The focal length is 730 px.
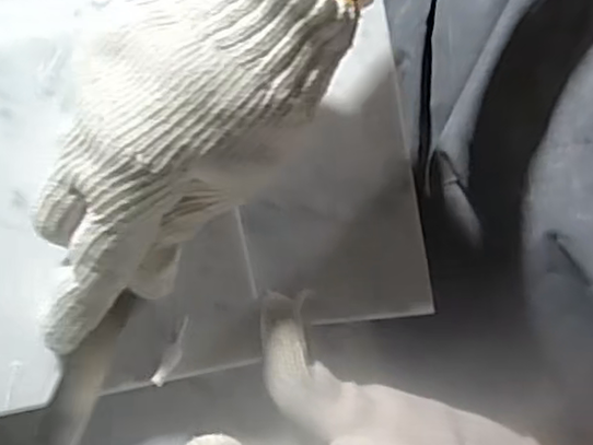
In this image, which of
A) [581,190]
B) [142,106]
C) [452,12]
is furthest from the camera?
[452,12]

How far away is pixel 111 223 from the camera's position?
236 mm

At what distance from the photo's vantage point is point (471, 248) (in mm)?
404

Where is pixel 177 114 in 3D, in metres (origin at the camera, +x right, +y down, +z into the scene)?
(-0.038, -0.034, 0.227)

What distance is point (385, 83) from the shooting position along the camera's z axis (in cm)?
32.0

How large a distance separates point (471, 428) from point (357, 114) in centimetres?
13.4

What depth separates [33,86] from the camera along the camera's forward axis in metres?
0.293

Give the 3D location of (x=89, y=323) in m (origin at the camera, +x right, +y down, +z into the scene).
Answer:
(-0.074, 0.036, 0.256)

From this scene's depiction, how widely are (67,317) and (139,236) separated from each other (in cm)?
4.4

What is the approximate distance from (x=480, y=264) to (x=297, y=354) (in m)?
0.162

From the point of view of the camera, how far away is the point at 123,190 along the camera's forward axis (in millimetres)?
229

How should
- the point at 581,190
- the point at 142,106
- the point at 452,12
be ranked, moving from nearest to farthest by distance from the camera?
the point at 142,106 → the point at 581,190 → the point at 452,12

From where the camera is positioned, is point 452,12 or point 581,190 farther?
point 452,12

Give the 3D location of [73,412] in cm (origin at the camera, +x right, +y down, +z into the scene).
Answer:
(-8.4, 7.2, 27.1)

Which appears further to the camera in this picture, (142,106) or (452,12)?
(452,12)

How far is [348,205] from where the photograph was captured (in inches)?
12.33

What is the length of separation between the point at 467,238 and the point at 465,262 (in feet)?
0.043

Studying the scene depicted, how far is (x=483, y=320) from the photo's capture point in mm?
395

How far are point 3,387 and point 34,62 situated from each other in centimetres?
13.2

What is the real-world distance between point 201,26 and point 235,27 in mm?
12

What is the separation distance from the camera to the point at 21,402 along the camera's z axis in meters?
0.268

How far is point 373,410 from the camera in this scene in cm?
28.0
